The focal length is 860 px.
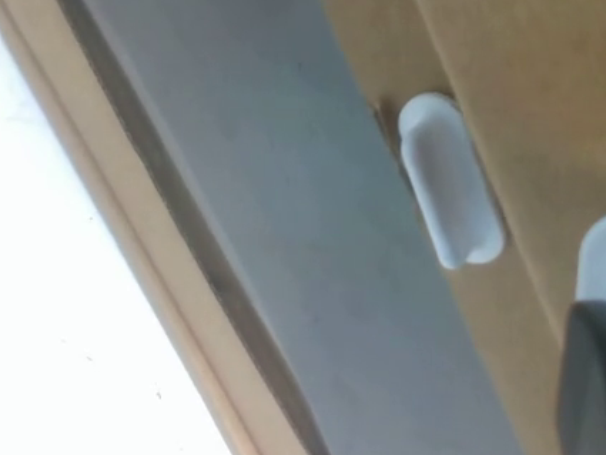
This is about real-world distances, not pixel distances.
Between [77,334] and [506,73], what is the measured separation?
176 mm

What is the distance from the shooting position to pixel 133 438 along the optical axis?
0.27m

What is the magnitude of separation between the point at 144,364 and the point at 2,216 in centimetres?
6.4

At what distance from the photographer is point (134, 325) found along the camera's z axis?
0.27 m

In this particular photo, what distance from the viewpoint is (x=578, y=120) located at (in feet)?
0.38

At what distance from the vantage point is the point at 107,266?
0.27 m

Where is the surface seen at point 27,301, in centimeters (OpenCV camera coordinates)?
(-7.8, 2.1, 24.6)

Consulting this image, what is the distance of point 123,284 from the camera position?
27.0 centimetres

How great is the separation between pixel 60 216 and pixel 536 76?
6.94 inches

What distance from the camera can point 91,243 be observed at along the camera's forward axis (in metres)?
0.26

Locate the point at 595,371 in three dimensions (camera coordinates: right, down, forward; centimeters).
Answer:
(3.4, 1.7, 10.1)

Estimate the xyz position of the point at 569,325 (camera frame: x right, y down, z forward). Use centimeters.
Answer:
(3.6, 1.3, 11.6)

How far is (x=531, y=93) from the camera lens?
0.12m

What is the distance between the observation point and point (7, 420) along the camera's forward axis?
238 millimetres

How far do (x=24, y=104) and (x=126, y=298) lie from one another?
66mm

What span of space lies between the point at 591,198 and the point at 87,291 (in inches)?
7.00

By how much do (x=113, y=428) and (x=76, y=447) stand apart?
1.3 centimetres

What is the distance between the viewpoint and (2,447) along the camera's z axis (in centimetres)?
23.6
